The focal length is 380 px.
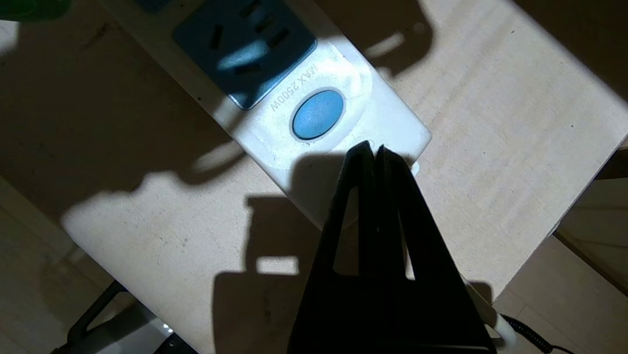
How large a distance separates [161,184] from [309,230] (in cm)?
6.8

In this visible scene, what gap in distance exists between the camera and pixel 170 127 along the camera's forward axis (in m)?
0.165

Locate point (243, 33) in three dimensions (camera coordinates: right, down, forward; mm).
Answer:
(-26, -52, 139)

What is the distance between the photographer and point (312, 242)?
0.557 feet

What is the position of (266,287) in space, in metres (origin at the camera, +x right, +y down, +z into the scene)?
(-0.021, 0.050, 0.174)

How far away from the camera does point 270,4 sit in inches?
5.48

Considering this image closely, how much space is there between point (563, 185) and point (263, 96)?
145 mm

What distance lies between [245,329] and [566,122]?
7.03 inches

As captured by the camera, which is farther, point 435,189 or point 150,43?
point 435,189

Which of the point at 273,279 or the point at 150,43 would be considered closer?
the point at 150,43

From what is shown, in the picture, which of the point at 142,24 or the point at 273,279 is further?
the point at 273,279

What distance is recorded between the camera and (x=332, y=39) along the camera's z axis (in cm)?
14.0

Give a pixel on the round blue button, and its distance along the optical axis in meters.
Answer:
(318, 113), 0.141 meters

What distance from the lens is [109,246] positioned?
0.571 feet

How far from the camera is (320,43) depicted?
0.140m

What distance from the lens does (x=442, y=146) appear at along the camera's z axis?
0.169m

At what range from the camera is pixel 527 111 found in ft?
0.546

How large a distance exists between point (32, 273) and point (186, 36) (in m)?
1.010
